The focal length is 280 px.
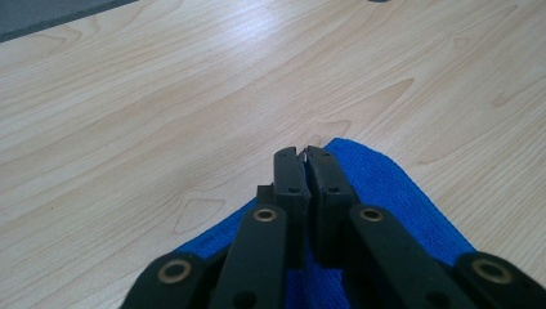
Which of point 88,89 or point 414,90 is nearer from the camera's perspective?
point 88,89

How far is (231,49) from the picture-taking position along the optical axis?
0.21 m

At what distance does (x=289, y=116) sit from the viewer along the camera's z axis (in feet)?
0.62

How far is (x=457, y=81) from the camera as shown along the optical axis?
0.22 m

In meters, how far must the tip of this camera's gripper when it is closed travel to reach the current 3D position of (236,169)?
0.06

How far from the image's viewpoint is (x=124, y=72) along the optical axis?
0.635 ft

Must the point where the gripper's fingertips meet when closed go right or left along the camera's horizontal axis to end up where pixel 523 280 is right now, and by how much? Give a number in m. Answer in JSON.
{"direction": "right", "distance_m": 0.039}

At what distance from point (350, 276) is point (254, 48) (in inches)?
7.33

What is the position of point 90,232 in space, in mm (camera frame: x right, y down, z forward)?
(-94, 40, 143)

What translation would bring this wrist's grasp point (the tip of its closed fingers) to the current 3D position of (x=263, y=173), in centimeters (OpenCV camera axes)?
(-1.6, 0.4, 5.4)

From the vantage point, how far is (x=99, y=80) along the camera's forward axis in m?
0.19

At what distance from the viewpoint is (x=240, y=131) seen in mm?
179

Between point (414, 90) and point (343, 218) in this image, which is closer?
point (343, 218)

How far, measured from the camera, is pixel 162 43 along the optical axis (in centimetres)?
21.0

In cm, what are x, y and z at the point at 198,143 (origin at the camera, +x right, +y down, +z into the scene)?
(-4.6, -0.7, 17.3)

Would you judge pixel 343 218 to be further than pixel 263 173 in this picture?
No

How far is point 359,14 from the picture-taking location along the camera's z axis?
0.25 m

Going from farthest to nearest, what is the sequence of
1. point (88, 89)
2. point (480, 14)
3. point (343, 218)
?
point (480, 14) > point (88, 89) > point (343, 218)

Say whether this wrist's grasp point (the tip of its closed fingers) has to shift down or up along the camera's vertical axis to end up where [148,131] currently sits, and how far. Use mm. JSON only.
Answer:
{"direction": "up", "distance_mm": 21}

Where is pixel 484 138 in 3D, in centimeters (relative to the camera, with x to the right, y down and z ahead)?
(14.9, -1.1, 19.5)

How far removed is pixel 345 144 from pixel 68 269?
0.16 meters

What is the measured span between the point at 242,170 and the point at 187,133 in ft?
0.14

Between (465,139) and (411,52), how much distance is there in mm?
86

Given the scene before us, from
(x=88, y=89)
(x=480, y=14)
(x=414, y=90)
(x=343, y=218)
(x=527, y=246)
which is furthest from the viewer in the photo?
(x=480, y=14)

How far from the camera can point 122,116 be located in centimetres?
17.7

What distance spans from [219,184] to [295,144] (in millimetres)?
54
